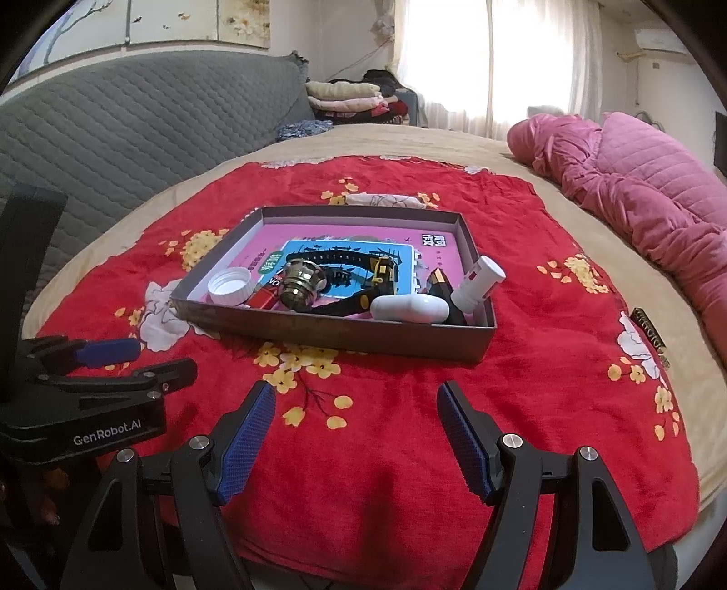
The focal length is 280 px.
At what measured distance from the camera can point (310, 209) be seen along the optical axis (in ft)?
1.290

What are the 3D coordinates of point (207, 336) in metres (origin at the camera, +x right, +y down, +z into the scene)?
(-0.147, 0.024, 0.245)

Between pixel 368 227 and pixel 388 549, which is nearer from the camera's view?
pixel 388 549

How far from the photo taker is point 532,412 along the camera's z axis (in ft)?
0.561

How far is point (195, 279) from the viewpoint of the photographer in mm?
279

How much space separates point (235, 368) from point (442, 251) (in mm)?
270

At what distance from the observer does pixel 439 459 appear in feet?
0.519

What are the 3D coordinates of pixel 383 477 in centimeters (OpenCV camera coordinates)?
(1.5, 10.2, 15.0)

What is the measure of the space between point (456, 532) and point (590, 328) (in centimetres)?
25.9

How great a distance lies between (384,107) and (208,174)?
1.456 metres

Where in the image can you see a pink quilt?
[645, 190]

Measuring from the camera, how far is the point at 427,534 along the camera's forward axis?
12.1cm

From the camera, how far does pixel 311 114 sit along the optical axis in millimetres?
1602

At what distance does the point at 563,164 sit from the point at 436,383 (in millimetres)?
861

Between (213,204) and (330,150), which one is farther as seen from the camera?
(330,150)

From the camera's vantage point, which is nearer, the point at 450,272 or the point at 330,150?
the point at 450,272

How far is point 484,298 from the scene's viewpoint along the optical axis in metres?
0.216

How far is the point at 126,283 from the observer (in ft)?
0.987
